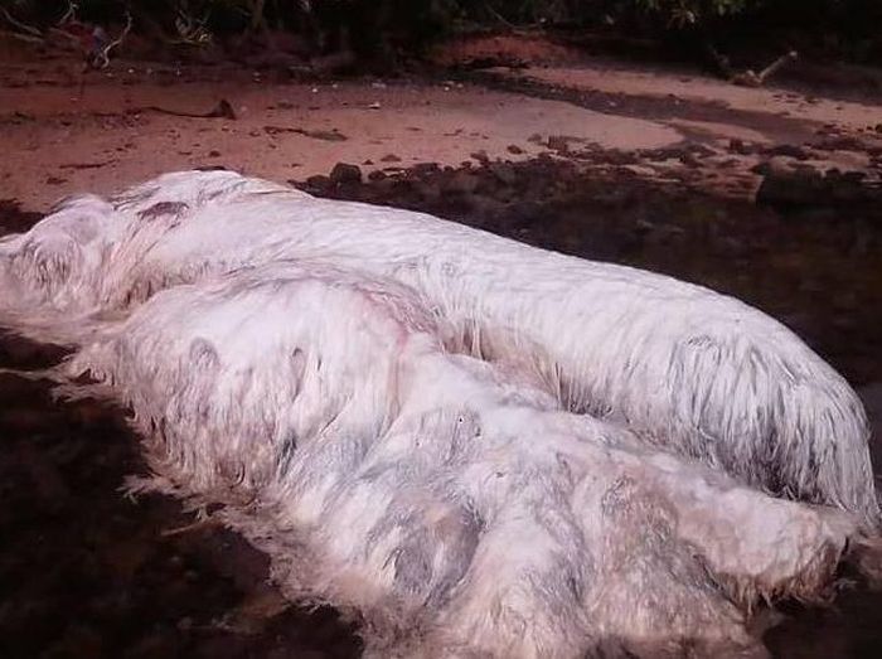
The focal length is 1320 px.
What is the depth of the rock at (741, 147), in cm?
812.5
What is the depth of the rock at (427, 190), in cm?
613.3
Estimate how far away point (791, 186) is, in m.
6.52
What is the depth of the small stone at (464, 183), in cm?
625.4
